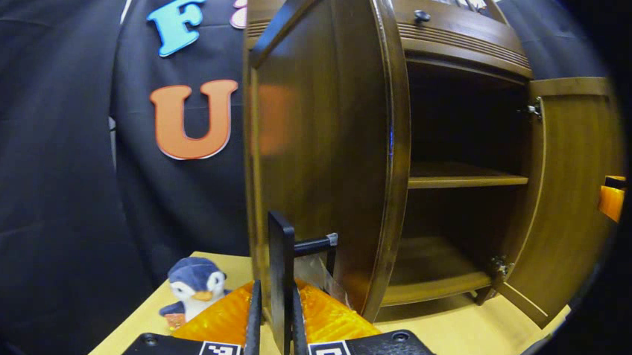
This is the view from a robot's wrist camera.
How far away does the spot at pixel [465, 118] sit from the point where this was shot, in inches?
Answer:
22.8 in
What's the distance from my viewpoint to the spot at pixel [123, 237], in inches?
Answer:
22.0 in
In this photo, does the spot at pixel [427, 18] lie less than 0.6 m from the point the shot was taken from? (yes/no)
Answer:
Yes
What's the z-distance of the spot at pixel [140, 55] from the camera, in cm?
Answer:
55.3 cm
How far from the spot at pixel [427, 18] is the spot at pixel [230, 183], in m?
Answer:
0.718 m
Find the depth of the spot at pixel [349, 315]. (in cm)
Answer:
9.0 cm
